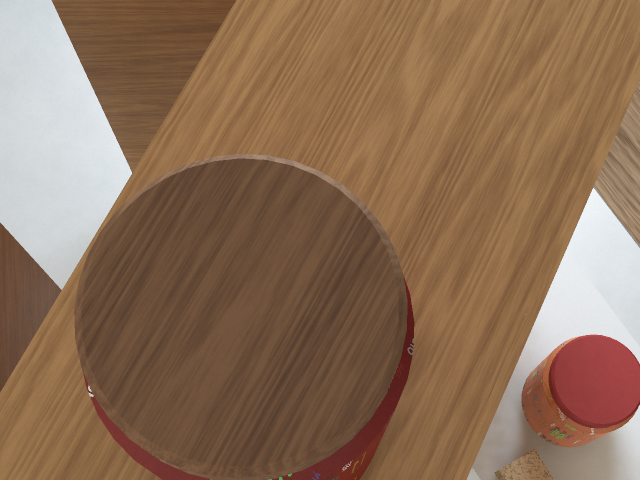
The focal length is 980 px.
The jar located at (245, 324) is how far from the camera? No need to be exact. about 21cm
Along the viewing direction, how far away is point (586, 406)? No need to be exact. about 83cm
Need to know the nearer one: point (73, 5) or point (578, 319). point (73, 5)
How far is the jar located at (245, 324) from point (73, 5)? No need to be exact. about 53cm
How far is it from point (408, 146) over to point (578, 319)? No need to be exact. about 65cm
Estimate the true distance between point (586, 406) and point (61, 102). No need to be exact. about 63cm
